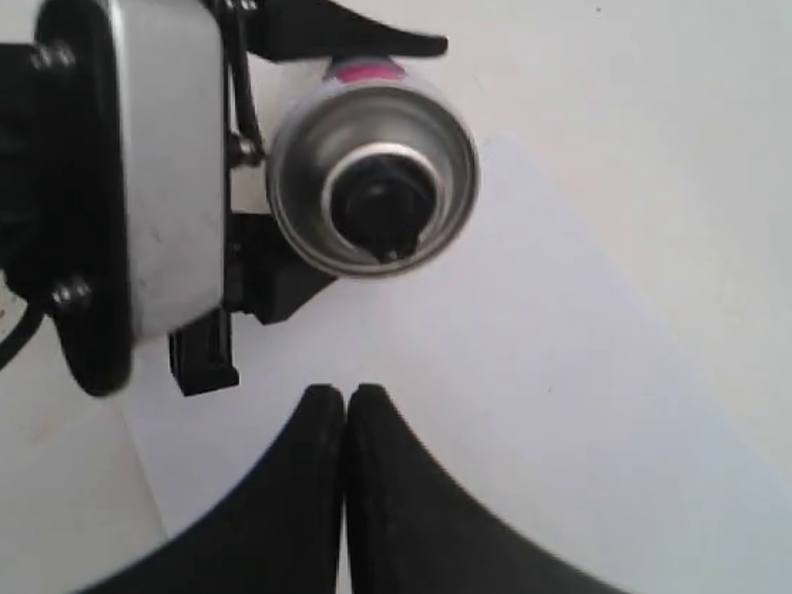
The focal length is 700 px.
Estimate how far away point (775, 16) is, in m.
0.331
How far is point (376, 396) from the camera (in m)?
0.112
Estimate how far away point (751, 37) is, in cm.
33.0
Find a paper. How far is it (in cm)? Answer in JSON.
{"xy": [524, 362], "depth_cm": 29.7}
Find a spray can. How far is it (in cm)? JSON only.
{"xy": [372, 165], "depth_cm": 18.2}
